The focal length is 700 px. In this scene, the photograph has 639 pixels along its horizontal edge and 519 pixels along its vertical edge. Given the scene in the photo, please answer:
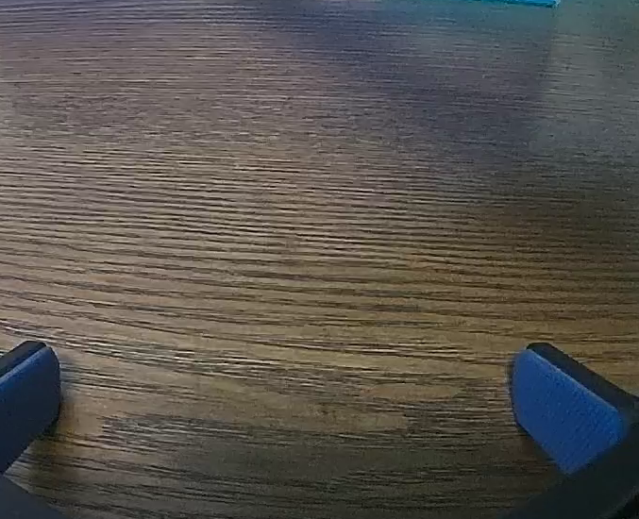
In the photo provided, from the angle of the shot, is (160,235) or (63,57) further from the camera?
(63,57)

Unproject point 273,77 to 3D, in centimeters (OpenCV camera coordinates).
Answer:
(-1.7, -6.7, 25.4)

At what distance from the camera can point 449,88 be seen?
25.3 cm

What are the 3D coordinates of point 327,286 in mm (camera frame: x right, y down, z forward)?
(2, 7, 182)

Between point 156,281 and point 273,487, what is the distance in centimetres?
6.6

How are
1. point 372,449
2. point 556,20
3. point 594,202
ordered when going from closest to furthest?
point 372,449, point 594,202, point 556,20

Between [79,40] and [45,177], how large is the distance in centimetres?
9.6

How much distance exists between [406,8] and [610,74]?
97mm

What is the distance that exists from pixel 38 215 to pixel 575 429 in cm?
15.7

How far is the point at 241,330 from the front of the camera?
0.17 meters

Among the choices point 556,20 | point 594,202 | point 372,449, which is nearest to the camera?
point 372,449

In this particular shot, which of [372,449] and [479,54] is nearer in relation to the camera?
[372,449]

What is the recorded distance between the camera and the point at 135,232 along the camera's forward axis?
193 mm

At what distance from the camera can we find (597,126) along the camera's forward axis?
23.9 cm

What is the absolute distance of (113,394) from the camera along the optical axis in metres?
0.15

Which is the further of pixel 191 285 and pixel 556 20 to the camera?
pixel 556 20

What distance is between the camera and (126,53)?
266mm

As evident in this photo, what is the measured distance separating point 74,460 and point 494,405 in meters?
0.09

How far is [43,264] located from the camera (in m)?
0.18

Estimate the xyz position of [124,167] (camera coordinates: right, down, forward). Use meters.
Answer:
(-0.061, -0.028, 0.214)

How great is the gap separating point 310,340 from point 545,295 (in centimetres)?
6.4

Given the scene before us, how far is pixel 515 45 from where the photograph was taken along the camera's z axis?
28.1 cm

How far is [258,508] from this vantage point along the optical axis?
0.14 meters
